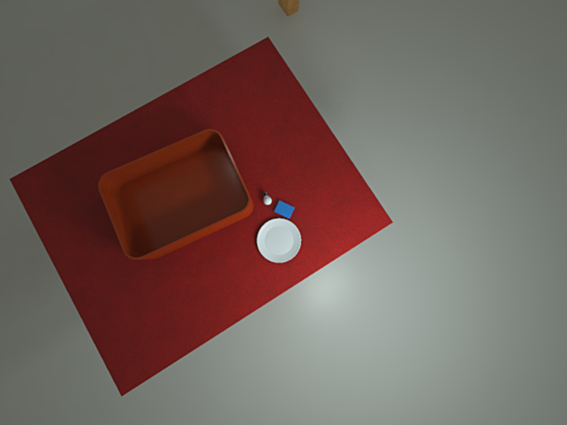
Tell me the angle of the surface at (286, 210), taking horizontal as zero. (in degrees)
1 deg
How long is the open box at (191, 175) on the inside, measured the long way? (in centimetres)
36.6 centimetres
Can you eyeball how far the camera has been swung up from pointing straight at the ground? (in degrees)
8 deg
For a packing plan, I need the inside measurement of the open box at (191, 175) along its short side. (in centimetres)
25.6 centimetres
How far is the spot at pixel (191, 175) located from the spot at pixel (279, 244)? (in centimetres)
35.6 centimetres
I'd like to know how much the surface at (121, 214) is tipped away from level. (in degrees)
90 deg
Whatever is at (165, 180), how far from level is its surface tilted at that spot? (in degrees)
0 deg
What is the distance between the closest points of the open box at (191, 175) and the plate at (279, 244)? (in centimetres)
5.5 centimetres
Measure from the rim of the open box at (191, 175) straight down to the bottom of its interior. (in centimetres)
10.2 centimetres
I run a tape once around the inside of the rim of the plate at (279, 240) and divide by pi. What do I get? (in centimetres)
13.2 centimetres
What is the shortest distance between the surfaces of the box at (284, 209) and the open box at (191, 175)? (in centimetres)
6.6 centimetres
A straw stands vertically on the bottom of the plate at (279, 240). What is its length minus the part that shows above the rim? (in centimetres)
0.7 centimetres
